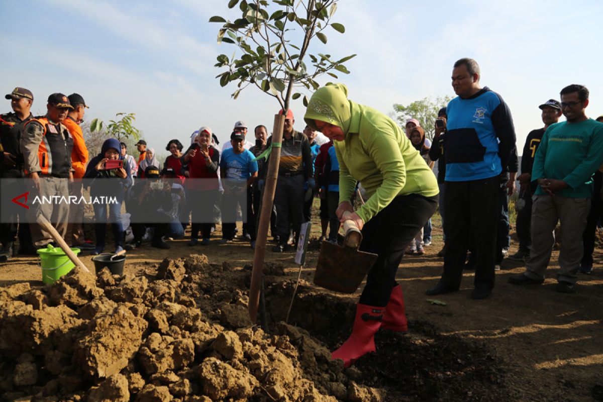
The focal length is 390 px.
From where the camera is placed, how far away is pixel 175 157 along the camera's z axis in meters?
7.12

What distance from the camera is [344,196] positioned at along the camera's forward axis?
302cm

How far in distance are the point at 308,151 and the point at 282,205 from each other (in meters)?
0.96

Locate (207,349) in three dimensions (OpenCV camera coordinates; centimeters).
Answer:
(-51, 81, 214)

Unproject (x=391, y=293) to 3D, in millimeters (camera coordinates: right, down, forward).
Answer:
(663, 682, 2898)

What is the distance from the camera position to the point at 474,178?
385 cm

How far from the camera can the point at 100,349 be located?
191cm

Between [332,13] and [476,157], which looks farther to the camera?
[476,157]

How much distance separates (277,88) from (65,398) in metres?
1.83

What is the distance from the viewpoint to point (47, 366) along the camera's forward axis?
80.0 inches

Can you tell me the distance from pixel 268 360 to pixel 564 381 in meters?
1.88

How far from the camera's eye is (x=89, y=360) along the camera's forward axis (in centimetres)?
189

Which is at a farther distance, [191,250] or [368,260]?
[191,250]

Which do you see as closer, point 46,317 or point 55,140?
point 46,317

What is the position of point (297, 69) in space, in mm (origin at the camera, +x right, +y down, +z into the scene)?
(-21, -735, 2184)

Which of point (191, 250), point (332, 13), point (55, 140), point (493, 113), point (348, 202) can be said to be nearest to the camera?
point (332, 13)

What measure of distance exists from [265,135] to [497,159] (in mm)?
4308

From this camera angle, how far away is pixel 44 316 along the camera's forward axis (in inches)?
86.5

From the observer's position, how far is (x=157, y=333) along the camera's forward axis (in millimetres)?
2125

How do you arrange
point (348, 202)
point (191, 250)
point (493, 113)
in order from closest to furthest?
1. point (348, 202)
2. point (493, 113)
3. point (191, 250)

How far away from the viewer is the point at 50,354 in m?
2.07

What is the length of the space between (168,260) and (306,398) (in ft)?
7.15

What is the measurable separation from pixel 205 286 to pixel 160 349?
4.70 ft
